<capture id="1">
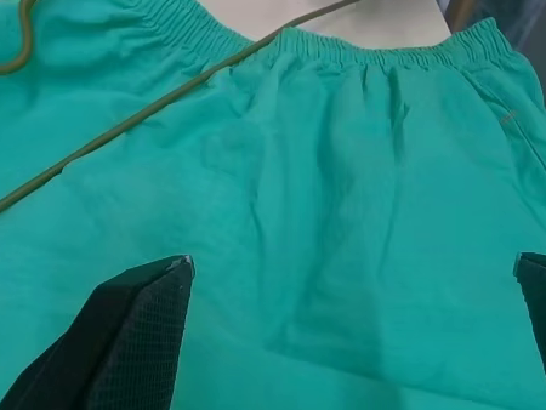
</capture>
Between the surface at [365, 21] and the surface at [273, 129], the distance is fourteen centimetres.
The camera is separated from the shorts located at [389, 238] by nineteen centimetres.
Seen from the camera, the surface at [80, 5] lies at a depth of twenty-five centimetres.
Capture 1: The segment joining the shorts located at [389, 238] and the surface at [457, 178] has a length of five centimetres.
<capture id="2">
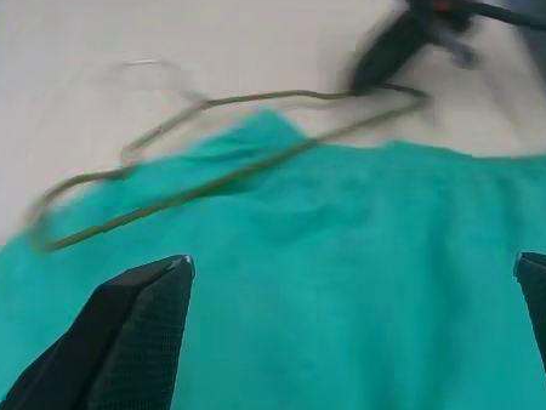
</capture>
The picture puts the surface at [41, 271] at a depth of twenty-three centimetres.
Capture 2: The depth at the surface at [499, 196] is twenty-four centimetres.
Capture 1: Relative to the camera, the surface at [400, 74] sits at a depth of twenty-five centimetres.
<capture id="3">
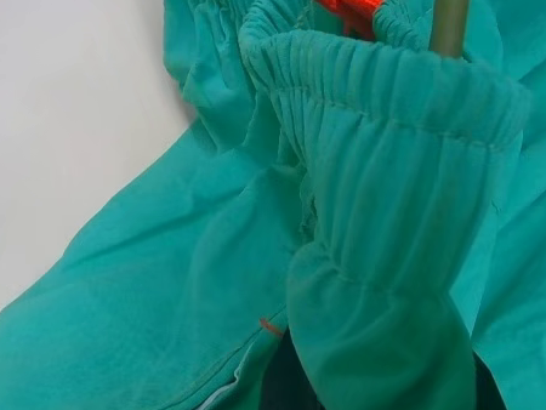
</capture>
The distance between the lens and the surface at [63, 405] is twelve centimetres.
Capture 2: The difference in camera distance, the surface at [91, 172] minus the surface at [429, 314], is ten centimetres.
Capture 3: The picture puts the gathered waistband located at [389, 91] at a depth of six centimetres.
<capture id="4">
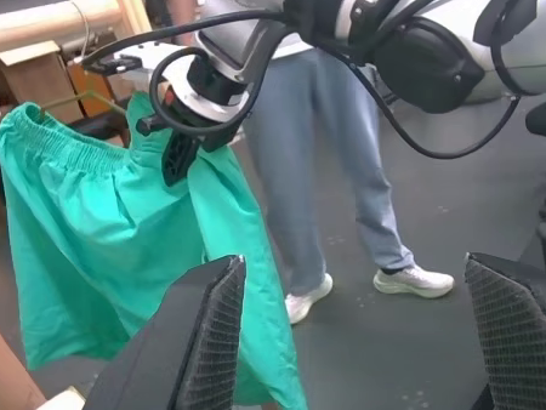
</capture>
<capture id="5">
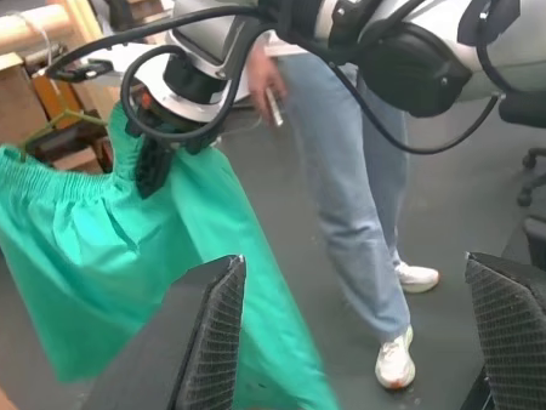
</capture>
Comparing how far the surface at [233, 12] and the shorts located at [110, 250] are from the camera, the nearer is the surface at [233, 12].
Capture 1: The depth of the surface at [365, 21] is thirty-two centimetres.
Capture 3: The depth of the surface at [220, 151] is fifteen centimetres.
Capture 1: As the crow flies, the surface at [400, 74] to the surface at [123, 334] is twenty-two centimetres.
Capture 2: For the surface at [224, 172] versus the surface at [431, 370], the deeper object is the surface at [224, 172].
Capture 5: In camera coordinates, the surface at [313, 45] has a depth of thirty-one centimetres.
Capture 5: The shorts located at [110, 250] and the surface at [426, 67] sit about twenty-eight centimetres from each other.
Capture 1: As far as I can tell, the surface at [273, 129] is twenty-three centimetres from the camera.
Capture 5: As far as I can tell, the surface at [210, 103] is thirty-five centimetres from the camera.
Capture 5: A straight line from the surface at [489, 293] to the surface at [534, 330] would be two centimetres long.
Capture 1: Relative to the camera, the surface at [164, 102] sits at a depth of twenty-four centimetres.
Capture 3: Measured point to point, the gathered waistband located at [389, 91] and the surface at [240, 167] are nine centimetres apart.
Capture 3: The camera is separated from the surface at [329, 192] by six centimetres.
